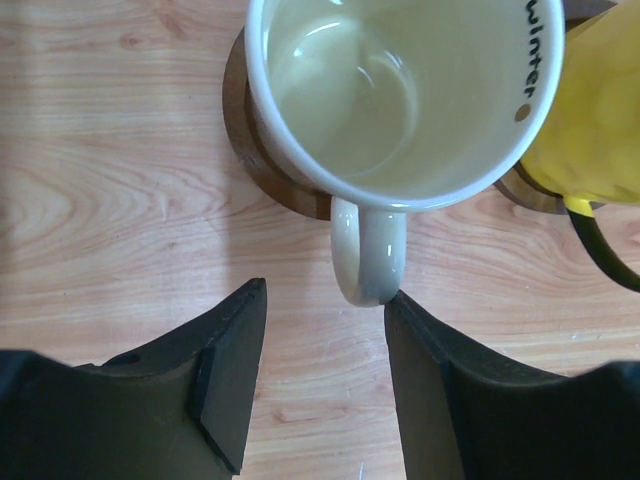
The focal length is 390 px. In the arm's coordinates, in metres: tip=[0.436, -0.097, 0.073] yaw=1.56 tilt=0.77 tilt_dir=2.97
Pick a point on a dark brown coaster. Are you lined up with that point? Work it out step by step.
Dark brown coaster: pixel (312, 202)
Where the gripper would land, going straight down: (308, 266)
Offset right in the image ≈ 0.000 m
Offset up in the image ≈ 0.033 m
Image right, in the arm's axes = (cos(yaw), sin(yaw)) = (cos(1.56), sin(1.56)) = (0.011, 1.000)
Image up, in the arm's axes = (-sin(yaw), cos(yaw)) = (-1.000, 0.011)
Move = offset right × image right + offset up × image up = 0.000 × (0.011, 1.000) + 0.033 × (-1.000, 0.011) = (-0.033, 0.000) m
New position = tip + move = (0.436, -0.097) + (-0.033, 0.000) = (0.403, -0.097) m
Distance to move = √((-0.033)² + 0.000²) = 0.033 m
Lined up (within 0.02 m)? 0.033 ≥ 0.02, so no
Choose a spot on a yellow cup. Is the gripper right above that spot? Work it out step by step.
Yellow cup: pixel (583, 155)
Where the gripper would land, going straight down: (308, 266)
Offset right in the image ≈ 0.103 m
Offset up in the image ≈ 0.055 m
Image right, in the arm's axes = (cos(yaw), sin(yaw)) = (cos(1.56), sin(1.56)) = (0.011, 1.000)
Image up, in the arm's axes = (-sin(yaw), cos(yaw)) = (-1.000, 0.011)
Move = offset right × image right + offset up × image up = 0.103 × (0.011, 1.000) + 0.055 × (-1.000, 0.011) = (-0.054, 0.104) m
New position = tip + move = (0.436, -0.097) + (-0.054, 0.104) = (0.382, 0.007) m
Distance to move = √((-0.054)² + 0.104²) = 0.117 m
Lined up (within 0.02 m)? 0.117 ≥ 0.02, so no
